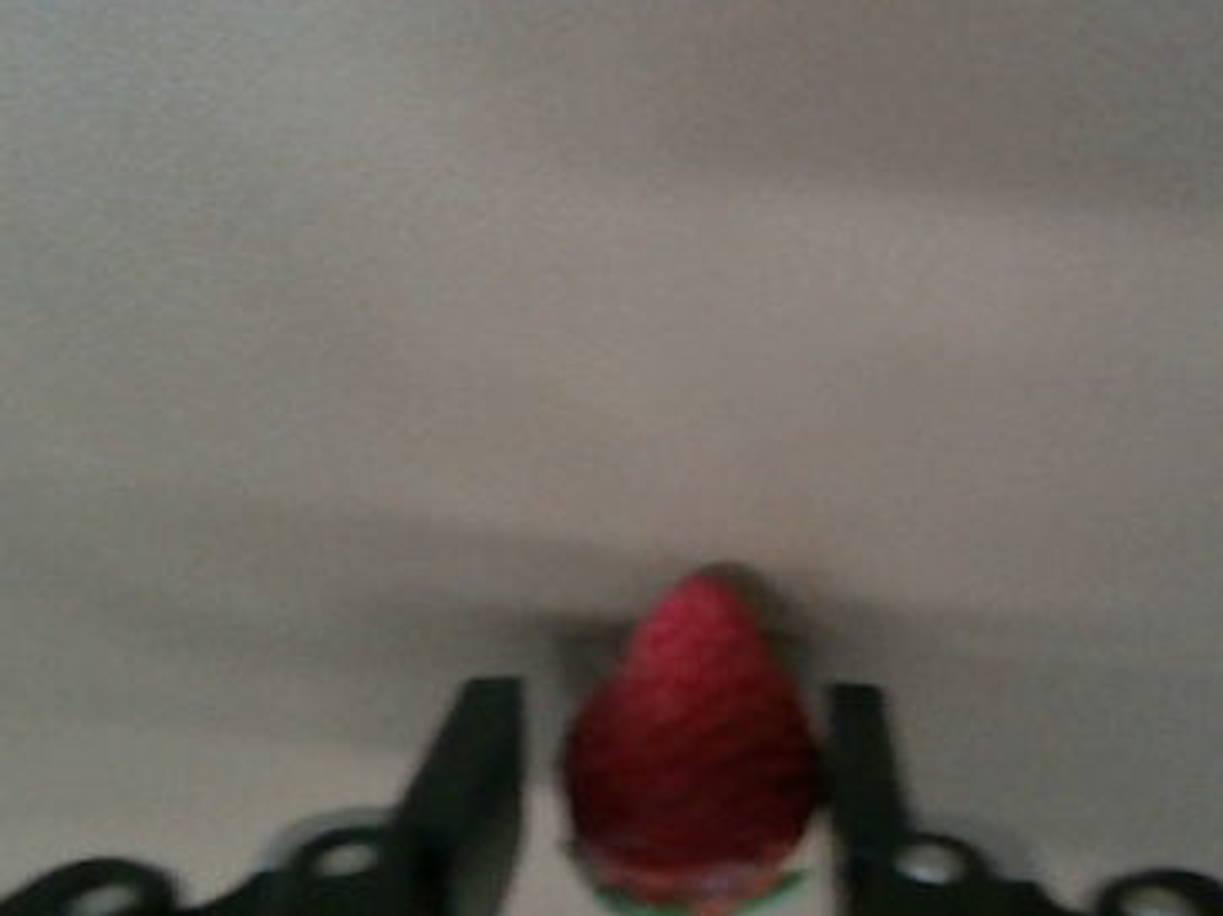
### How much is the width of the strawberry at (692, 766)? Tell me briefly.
Around 29 millimetres, I'd say.

